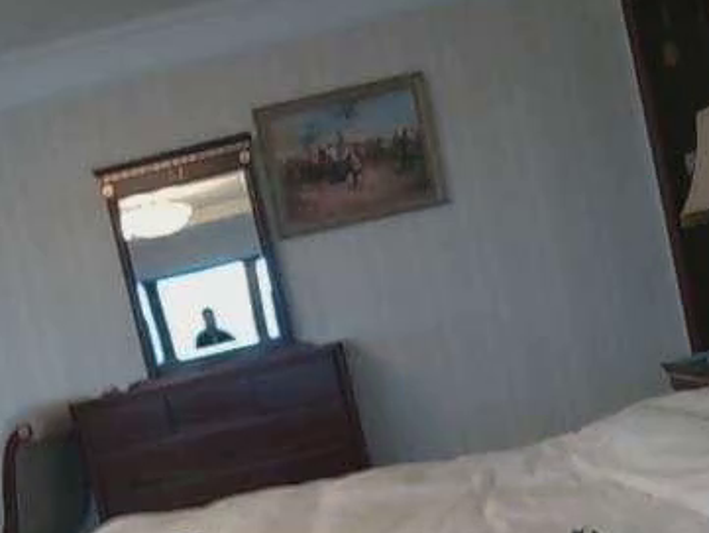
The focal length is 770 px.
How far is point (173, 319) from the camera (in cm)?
360.1
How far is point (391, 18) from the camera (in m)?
3.520
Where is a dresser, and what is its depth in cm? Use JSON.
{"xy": [258, 421], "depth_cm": 316.8}
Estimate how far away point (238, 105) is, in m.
3.560
